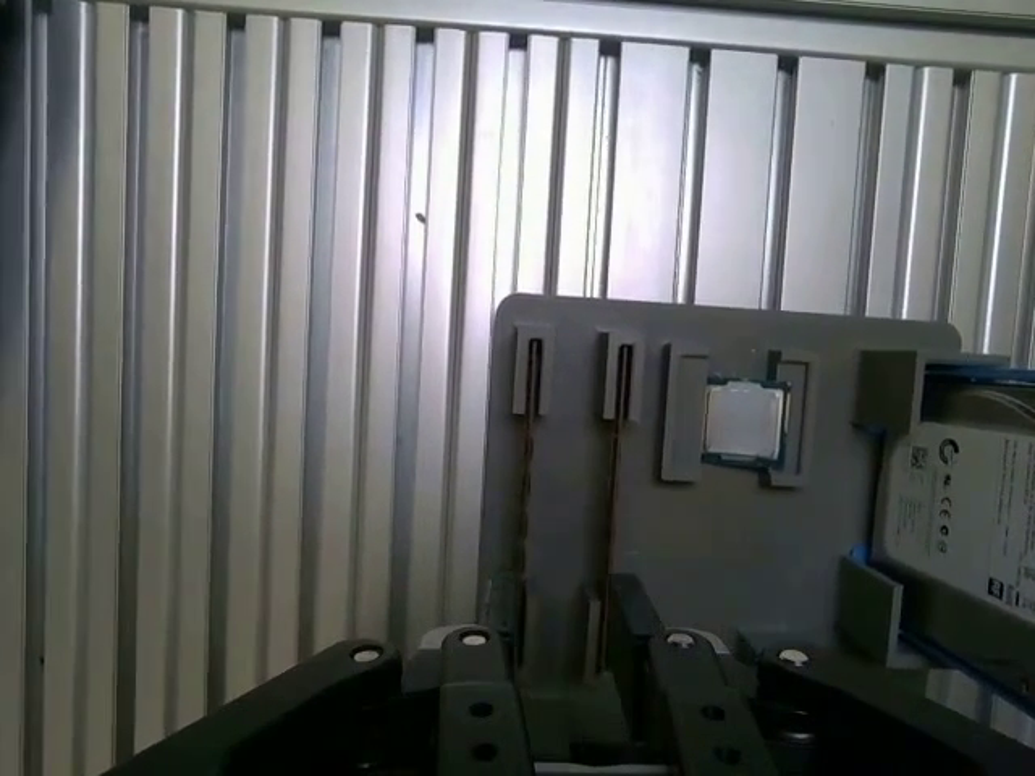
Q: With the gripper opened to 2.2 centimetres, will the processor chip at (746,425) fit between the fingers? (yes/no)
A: No.
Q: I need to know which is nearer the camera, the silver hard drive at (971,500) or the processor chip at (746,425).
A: The closer one is the silver hard drive.
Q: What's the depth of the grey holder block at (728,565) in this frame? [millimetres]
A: The grey holder block at (728,565) sits about 282 millimetres away.
